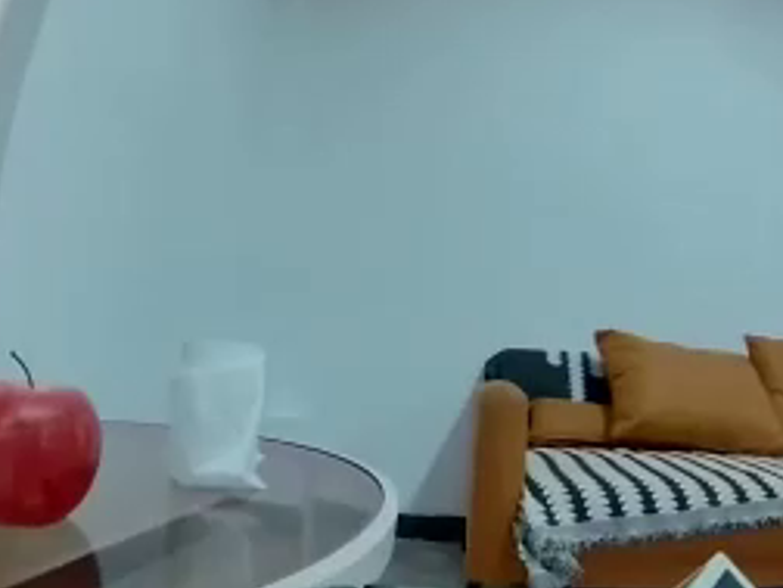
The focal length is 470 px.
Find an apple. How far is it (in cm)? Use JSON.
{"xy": [23, 452], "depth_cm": 19.0}
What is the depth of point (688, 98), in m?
1.444
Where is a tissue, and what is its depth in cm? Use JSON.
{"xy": [219, 412], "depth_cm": 32.8}
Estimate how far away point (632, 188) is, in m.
1.483
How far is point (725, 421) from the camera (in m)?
1.089
